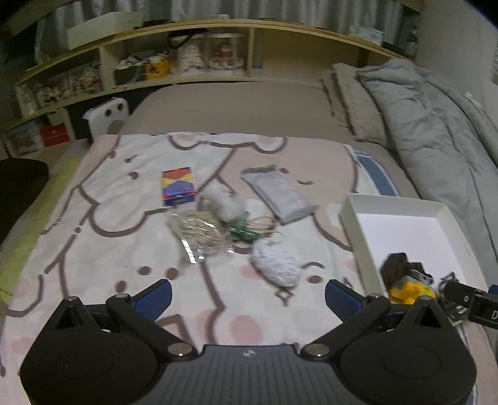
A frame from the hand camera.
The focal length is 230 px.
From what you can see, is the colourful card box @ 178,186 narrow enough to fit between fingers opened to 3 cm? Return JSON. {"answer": false}
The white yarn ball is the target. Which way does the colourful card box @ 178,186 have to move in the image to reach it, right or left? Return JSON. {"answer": "right"}
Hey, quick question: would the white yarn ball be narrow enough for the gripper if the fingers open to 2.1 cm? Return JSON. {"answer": false}
